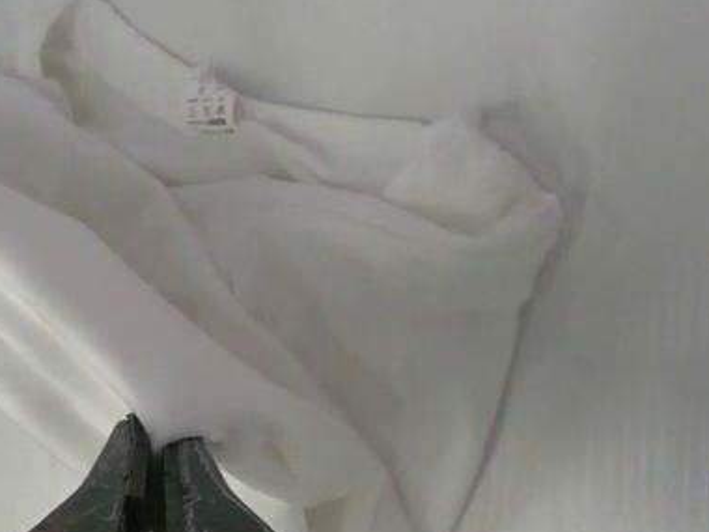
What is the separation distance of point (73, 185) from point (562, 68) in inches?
6.49

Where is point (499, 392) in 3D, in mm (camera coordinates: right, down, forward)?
(34, 31, 206)

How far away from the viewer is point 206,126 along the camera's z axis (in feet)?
0.867

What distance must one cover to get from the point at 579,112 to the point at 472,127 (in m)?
0.024

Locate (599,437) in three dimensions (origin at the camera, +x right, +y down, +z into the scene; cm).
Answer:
(5.3, 3.9, 19.3)

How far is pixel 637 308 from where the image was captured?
0.190 m

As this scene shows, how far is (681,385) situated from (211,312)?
0.405ft

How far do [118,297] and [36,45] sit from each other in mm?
209

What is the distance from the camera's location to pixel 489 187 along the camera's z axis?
205 millimetres

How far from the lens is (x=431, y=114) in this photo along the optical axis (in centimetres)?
21.9

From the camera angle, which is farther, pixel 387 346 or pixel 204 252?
pixel 204 252

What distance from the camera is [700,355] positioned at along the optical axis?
0.600 feet

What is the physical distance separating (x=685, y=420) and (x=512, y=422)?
0.037 metres

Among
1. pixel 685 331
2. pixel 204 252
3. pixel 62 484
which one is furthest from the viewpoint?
pixel 62 484

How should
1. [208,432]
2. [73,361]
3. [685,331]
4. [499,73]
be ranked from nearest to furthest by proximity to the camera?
[208,432], [73,361], [685,331], [499,73]

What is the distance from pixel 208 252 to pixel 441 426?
91 millimetres

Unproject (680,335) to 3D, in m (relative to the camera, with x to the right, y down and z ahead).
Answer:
(0.066, 0.015, 0.185)

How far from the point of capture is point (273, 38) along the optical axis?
249 millimetres

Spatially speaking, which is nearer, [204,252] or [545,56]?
[545,56]

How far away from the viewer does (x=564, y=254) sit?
0.654ft

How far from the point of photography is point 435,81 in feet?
0.717

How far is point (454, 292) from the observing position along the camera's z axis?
0.212m

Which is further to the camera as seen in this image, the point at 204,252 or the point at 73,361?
the point at 204,252
